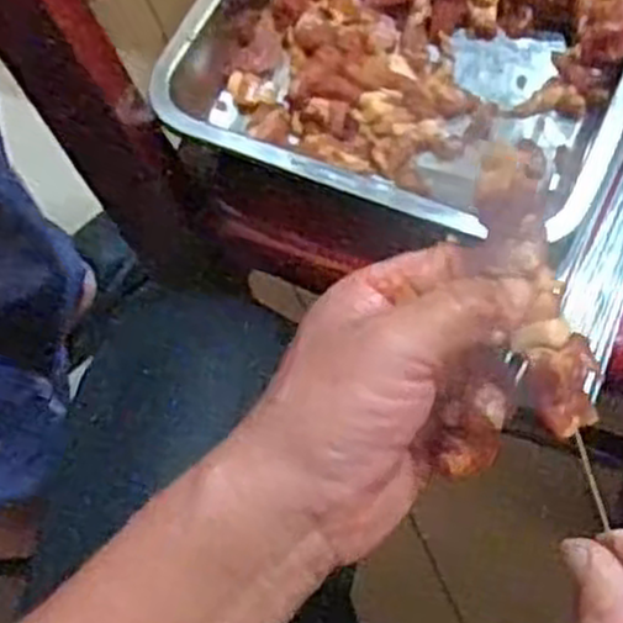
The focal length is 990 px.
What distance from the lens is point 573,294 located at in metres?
0.520

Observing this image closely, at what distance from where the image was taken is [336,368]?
30.5 cm

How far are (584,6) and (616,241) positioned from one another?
0.506 feet

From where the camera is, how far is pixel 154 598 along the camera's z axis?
0.301 meters

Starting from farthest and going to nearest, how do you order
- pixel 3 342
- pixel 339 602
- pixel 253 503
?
pixel 3 342
pixel 339 602
pixel 253 503

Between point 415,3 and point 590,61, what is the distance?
0.384 ft

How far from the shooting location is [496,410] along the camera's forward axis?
1.111 ft

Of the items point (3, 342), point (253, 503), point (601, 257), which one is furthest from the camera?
point (3, 342)

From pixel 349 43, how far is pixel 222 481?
37.0cm

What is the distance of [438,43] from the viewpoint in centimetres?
61.2

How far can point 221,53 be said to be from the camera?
0.630 m

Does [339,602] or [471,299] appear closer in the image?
[471,299]

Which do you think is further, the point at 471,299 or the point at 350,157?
the point at 350,157

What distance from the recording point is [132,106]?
55.2 cm

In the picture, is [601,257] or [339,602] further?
[601,257]

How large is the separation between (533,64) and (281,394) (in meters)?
0.367

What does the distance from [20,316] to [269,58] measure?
23.8 centimetres

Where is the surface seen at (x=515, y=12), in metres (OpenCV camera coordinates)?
(0.126, -0.185, 0.608)

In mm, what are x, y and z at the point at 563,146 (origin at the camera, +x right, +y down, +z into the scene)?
(148, -98, 572)

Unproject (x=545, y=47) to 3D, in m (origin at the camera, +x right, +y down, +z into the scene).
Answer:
(0.145, -0.164, 0.606)

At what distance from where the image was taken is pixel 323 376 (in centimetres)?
30.4

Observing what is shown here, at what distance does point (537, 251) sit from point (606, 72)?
0.920 feet

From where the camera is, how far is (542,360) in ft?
1.060
